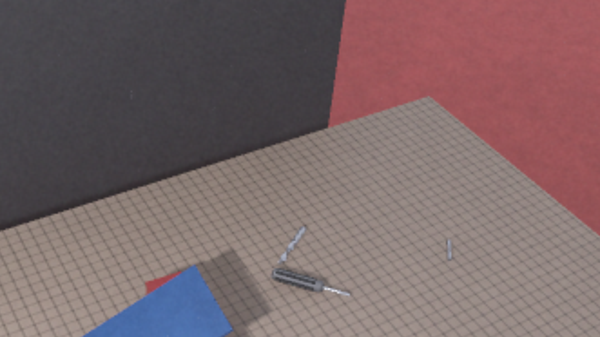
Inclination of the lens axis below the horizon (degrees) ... 39
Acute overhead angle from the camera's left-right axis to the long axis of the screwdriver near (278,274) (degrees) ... 17
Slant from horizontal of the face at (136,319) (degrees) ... 24
